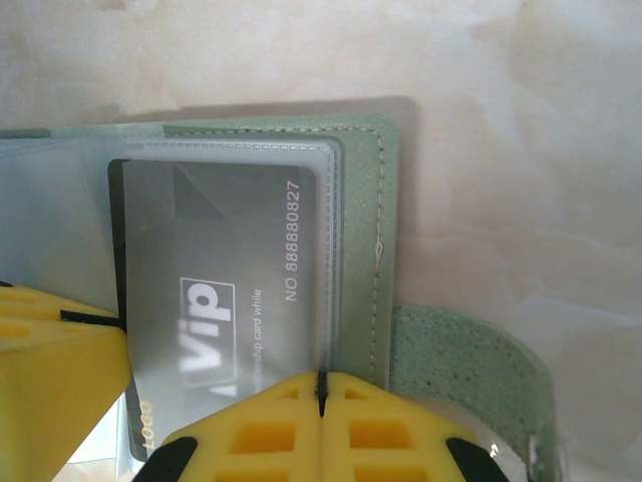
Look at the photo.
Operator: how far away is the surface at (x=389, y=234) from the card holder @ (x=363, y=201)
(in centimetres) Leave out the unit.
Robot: 0.9
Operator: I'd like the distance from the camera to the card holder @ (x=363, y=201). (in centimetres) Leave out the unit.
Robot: 8.4
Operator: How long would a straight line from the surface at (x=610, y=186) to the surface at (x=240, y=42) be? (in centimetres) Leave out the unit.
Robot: 8.5
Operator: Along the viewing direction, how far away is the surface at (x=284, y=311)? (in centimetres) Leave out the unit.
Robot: 9.1
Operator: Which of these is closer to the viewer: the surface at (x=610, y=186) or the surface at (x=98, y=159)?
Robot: surface at (x=610, y=186)
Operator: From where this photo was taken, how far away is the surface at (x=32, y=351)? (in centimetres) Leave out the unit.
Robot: 7.6
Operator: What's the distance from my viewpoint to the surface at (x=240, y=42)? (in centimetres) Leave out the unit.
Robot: 9.3
